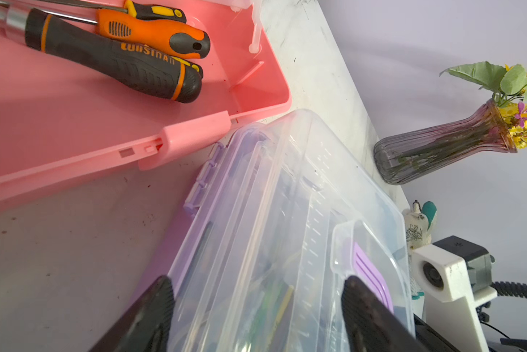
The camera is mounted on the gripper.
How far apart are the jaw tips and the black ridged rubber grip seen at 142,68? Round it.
0.17 m
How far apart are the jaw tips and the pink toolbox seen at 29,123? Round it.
0.17 m
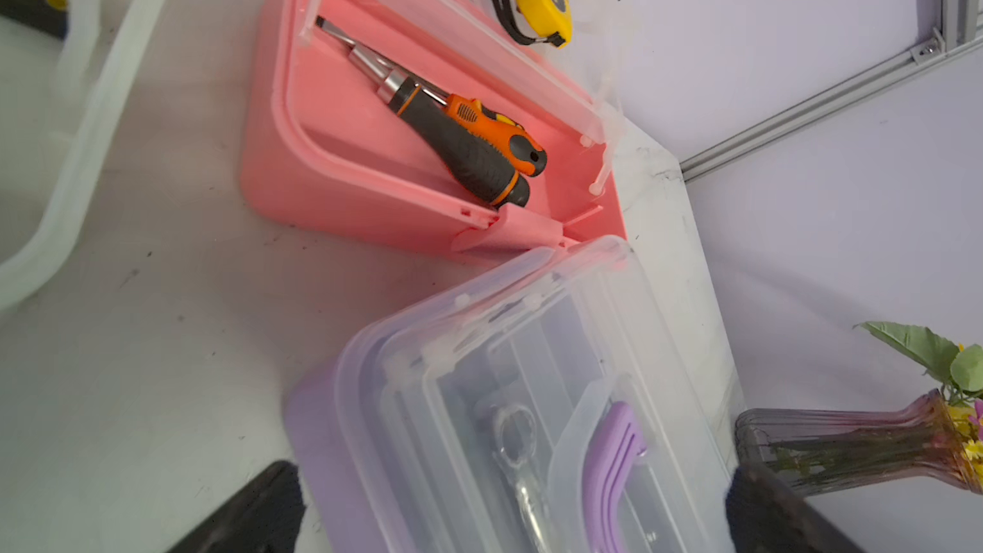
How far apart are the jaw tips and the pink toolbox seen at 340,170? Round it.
0.13 m
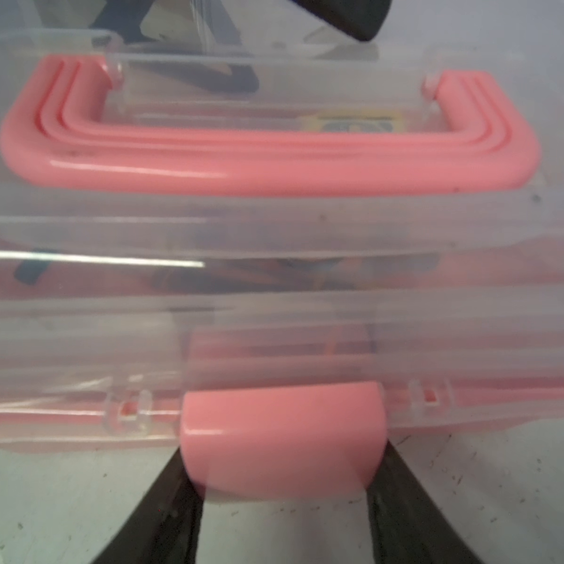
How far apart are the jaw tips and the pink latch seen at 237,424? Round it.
0.04 m
